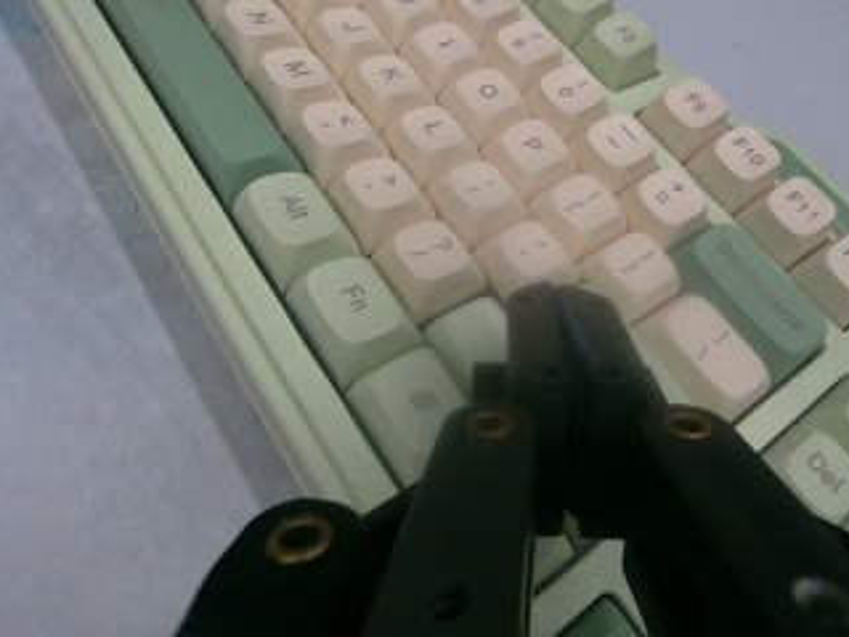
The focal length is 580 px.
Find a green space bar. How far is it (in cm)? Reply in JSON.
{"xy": [237, 147], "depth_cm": 11.7}
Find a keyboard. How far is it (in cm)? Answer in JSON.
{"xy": [399, 157], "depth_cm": 13.0}
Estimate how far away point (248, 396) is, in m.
0.120
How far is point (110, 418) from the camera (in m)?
0.112
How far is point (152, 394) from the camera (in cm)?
11.6
